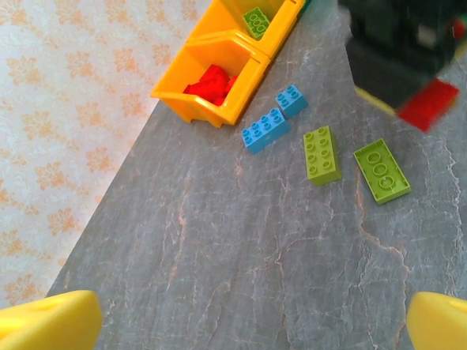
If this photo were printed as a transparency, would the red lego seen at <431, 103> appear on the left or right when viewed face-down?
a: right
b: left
b
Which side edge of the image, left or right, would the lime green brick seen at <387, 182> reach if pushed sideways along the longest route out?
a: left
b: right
a
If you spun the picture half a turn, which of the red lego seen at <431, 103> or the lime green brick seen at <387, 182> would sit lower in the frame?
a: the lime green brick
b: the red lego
b
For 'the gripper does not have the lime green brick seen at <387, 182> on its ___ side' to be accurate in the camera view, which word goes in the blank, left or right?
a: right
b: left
b
